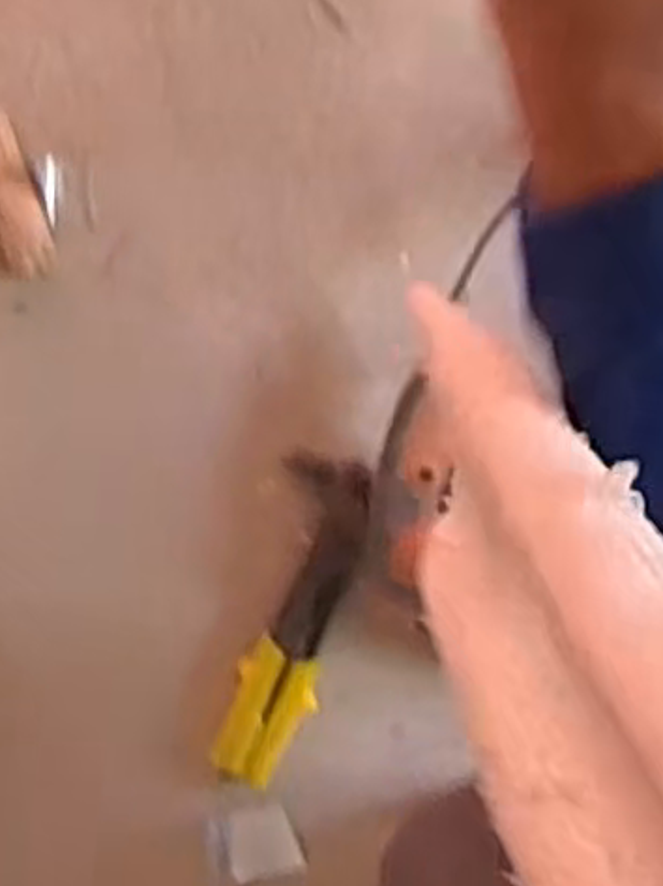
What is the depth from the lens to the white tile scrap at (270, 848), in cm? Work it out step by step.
Edge pixels: (251, 805), (271, 880)
True size parallel to the image plane ≈ 6.0 cm
Apparent size = sqrt((271 - 251)^2 + (880 - 805)^2) = 78 px
Focal length ≈ 1260 px
Distance from the camera = focal length * true size / apparent size = 1260 * 6.0 / 78 = 96.9 cm
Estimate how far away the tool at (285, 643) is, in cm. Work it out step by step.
Edge pixels: (338, 461), (250, 788)
True size parallel to the image plane ≈ 25.4 cm
Apparent size = sqrt((338 - 250)^2 + (788 - 461)^2) = 339 px
Distance from the camera = focal length * true size / apparent size = 1260 * 25.4 / 339 = 94.4 cm
